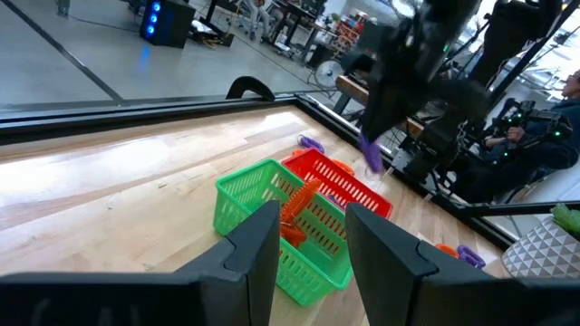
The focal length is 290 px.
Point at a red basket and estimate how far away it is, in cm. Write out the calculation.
Position in the image: (311, 166)
Endpoints: (332, 194), (347, 173)
Span in the image = sqrt((347 - 332)**2 + (194 - 173)**2) = 26 px
Physical span ~ 4.1 cm
Distance from the camera = focal length * physical span / span in the image = 290 * 4.1 / 26 = 45.7 cm
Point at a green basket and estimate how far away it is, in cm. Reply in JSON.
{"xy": [314, 268], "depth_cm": 24.9}
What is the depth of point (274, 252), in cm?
8.5
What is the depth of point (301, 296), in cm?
27.1
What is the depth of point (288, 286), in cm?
27.3
